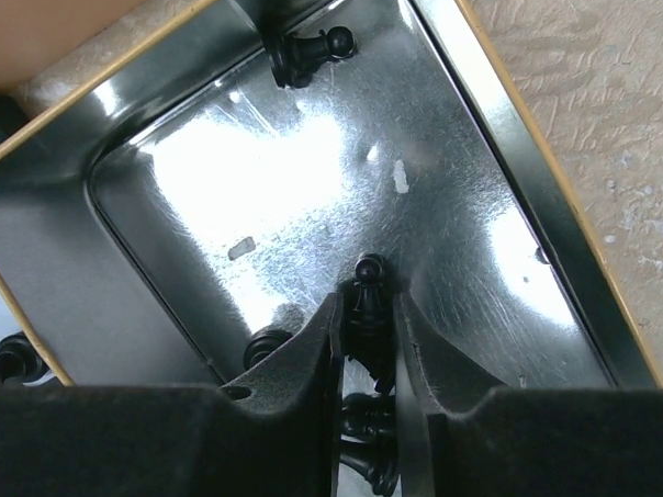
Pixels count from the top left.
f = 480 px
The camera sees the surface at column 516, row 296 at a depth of 0.14 meters.
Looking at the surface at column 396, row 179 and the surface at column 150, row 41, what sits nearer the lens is the surface at column 150, row 41.
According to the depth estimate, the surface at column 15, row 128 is 0.15 meters from the camera.
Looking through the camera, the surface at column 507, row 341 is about 0.15 meters away.
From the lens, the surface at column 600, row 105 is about 0.13 meters away.
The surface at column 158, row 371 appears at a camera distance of 0.14 meters.
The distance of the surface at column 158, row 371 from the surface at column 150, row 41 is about 0.09 meters.
